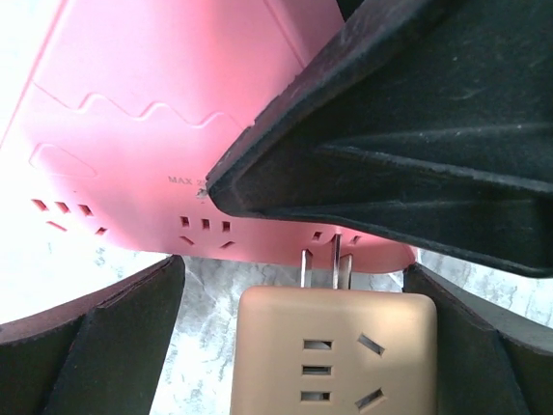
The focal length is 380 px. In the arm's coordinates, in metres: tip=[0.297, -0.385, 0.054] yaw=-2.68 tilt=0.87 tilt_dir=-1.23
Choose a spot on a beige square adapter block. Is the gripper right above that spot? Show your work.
Beige square adapter block: pixel (335, 365)
Where the gripper would land: (292, 268)
Error right in the image ≈ 0.004 m
Error up in the image ≈ -0.014 m
Image right, in the arm's axes = (cos(yaw), sin(yaw)) = (cos(-2.68), sin(-2.68)) = (-0.895, -0.445)
Image up, in the arm's axes = (-sin(yaw), cos(yaw)) = (0.445, -0.895)
Move = error right × image right + error up × image up = 0.004 × (-0.895, -0.445) + (-0.014) × (0.445, -0.895) = (-0.010, 0.011) m
Target = tip + move = (0.297, -0.385) + (-0.010, 0.011) = (0.287, -0.374) m
Distance to move = √((-0.010)² + 0.011²) = 0.015 m
Lined up (within 0.02 m)? 0.015 < 0.02, so yes
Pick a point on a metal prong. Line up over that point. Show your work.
Metal prong: pixel (307, 257)
Where the gripper would land: (292, 268)
Error right in the image ≈ 0.002 m
Error up in the image ≈ 0.007 m
Image right, in the arm's axes = (cos(yaw), sin(yaw)) = (cos(-2.68), sin(-2.68)) = (-0.895, -0.445)
Image up, in the arm's axes = (-sin(yaw), cos(yaw)) = (0.445, -0.895)
Move = error right × image right + error up × image up = 0.002 × (-0.895, -0.445) + 0.007 × (0.445, -0.895) = (0.001, -0.007) m
Target = tip + move = (0.297, -0.385) + (0.001, -0.007) = (0.298, -0.392) m
Distance to move = √(0.001² + (-0.007)²) = 0.007 m
Already lined up (within 0.02 m)? 0.007 < 0.02, so yes
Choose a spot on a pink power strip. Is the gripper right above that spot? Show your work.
Pink power strip: pixel (149, 78)
Where the gripper would land: (292, 268)
Error right in the image ≈ -0.035 m
Error up in the image ≈ 0.046 m
Image right, in the arm's axes = (cos(yaw), sin(yaw)) = (cos(-2.68), sin(-2.68)) = (-0.895, -0.445)
Image up, in the arm's axes = (-sin(yaw), cos(yaw)) = (0.445, -0.895)
Move = error right × image right + error up × image up = -0.035 × (-0.895, -0.445) + 0.046 × (0.445, -0.895) = (0.052, -0.026) m
Target = tip + move = (0.297, -0.385) + (0.052, -0.026) = (0.349, -0.411) m
Distance to move = √(0.052² + (-0.026)²) = 0.058 m
Lined up (within 0.02 m)? 0.058 ≥ 0.02, so no
